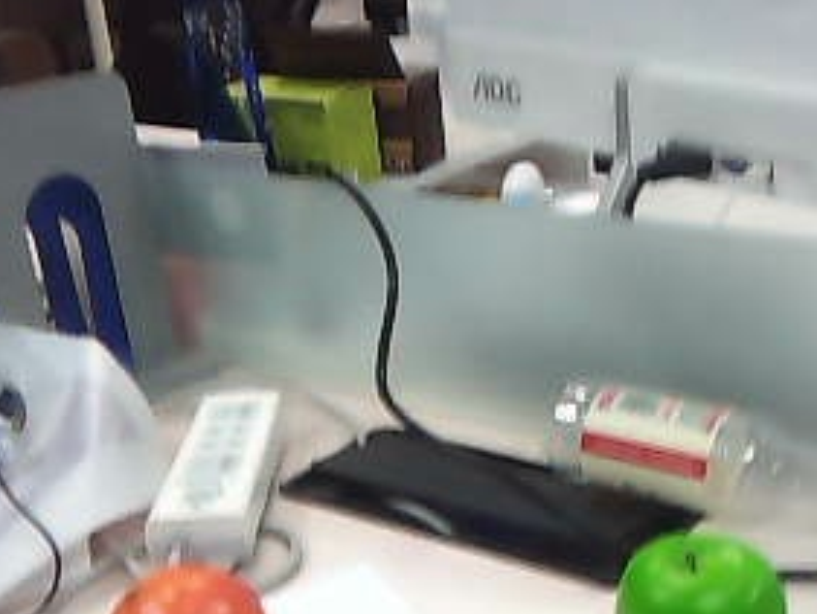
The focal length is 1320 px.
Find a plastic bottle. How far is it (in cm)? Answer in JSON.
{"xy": [713, 458], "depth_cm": 76.2}
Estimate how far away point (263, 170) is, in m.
0.961
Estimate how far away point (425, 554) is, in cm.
78.4
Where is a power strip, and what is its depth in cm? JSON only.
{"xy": [216, 487], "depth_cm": 79.1}
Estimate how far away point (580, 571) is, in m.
0.751
